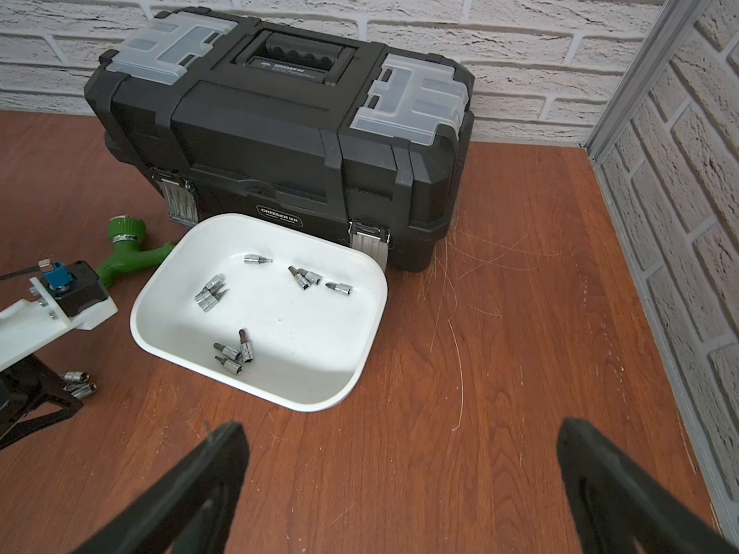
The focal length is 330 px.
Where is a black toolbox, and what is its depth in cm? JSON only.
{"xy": [307, 130], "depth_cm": 31.6}
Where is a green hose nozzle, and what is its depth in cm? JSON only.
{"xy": [129, 260], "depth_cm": 40.7}
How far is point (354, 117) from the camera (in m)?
0.33
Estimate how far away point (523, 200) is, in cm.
51.7
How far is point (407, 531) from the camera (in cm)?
30.6
